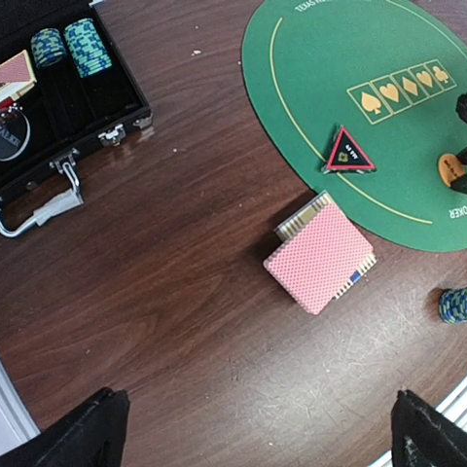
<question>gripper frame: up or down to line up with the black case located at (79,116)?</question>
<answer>The gripper should go up.</answer>
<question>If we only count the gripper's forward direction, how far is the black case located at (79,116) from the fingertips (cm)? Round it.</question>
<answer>27 cm in the pointing direction.</answer>
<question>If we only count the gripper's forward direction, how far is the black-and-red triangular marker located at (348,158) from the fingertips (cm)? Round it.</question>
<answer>29 cm in the pointing direction.</answer>
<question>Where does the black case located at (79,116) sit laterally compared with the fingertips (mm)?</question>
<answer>Approximately 193 mm to the left.</answer>
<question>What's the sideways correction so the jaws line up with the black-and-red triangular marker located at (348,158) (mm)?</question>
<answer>103 mm to the right, roughly.</answer>
